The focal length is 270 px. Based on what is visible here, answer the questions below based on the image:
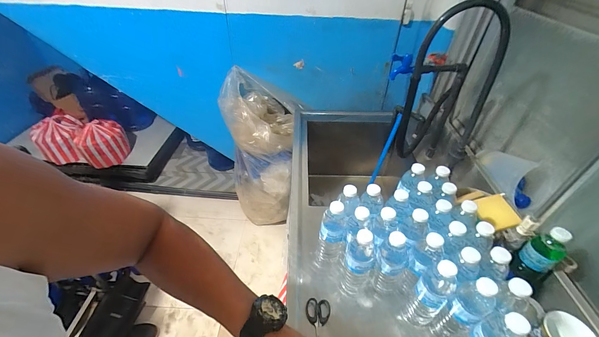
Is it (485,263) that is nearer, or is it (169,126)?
(485,263)

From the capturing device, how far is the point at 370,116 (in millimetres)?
1236

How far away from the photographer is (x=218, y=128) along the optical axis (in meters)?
1.50

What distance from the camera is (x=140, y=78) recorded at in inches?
57.22

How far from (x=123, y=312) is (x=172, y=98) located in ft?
3.71

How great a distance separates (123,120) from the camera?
6.881 feet

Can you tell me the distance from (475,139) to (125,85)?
1723 millimetres

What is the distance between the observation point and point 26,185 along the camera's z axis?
0.25 meters

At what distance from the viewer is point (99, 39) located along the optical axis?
1.36 metres

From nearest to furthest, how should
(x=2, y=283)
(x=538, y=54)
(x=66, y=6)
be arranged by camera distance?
(x=2, y=283)
(x=538, y=54)
(x=66, y=6)

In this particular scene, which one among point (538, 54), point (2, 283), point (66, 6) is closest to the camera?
point (2, 283)

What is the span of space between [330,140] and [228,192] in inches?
35.36

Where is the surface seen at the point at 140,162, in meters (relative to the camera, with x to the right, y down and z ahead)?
(-1.204, -0.048, 2.030)

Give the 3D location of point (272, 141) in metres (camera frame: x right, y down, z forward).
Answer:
(-0.132, -0.130, 1.296)

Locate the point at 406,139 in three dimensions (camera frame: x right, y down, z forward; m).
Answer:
(0.444, -0.120, 1.118)

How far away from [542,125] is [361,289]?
27.38 inches

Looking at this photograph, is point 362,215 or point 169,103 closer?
point 362,215

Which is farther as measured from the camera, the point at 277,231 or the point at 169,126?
the point at 169,126

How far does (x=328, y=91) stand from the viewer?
1.55 meters

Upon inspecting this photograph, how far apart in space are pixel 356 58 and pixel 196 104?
0.92m

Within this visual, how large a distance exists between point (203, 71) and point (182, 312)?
1.26 meters

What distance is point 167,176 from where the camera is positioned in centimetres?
203.6

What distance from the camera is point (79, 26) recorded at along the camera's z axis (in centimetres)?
134.7
